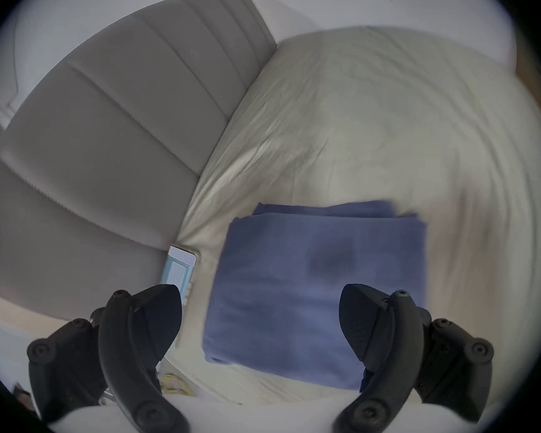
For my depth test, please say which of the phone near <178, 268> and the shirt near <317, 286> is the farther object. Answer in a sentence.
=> I'd go with the phone.
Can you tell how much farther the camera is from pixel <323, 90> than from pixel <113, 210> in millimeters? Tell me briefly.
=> About 112 millimeters.
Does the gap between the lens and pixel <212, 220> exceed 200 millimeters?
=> Yep
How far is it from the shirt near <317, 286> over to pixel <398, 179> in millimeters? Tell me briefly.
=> Estimated: 162 millimeters.
